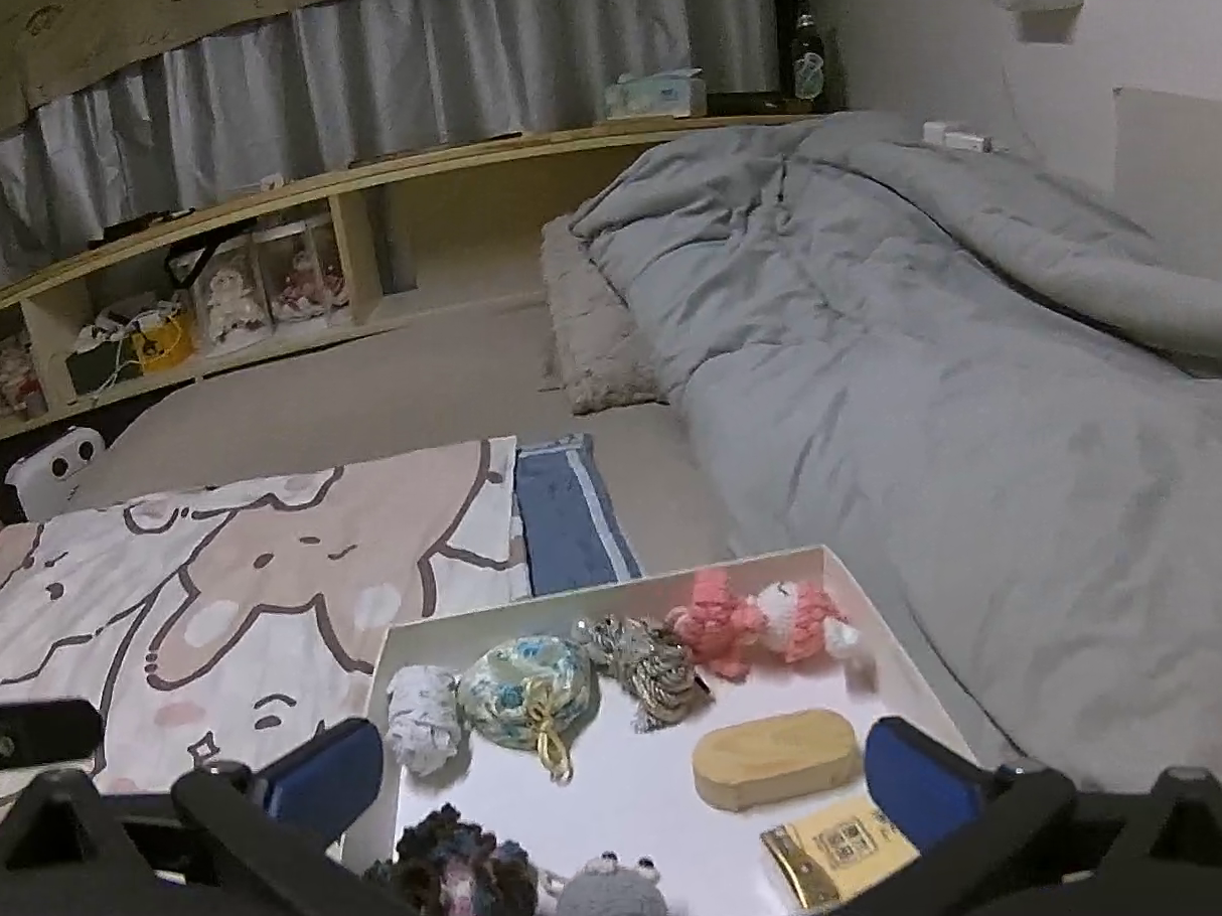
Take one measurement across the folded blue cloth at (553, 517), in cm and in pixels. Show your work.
Real span ≈ 8.6 cm
Edge pixels: (522, 524), (612, 506)
Span in the image = sqrt((612 - 522)^2 + (524 - 506)^2) = 92 px
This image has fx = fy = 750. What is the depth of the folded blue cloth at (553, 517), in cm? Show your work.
Depth = focal length * real span / span in the image = 750 * 8.6 / 92 = 70.1 cm
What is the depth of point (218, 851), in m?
0.066
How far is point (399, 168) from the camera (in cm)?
110.4
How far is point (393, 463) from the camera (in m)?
0.787
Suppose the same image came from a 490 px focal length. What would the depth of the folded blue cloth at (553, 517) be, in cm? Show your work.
Depth = focal length * real span / span in the image = 490 * 8.6 / 92 = 45.8 cm
